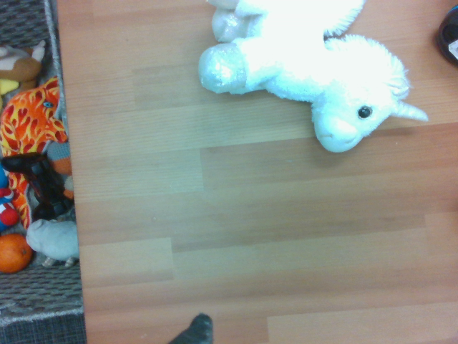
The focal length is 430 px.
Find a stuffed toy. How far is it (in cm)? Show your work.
Position in the image: (308, 64)
Edges: (199, 76), (406, 76)
Span in pixels = 406 - 199 = 207 px
Physical span ≈ 18.9 cm
Depth = focal length * physical span / span in pixels = 430 * 18.9 / 207 = 39.3 cm
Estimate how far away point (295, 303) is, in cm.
44.3
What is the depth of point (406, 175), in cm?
44.4
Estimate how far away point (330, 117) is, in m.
0.402
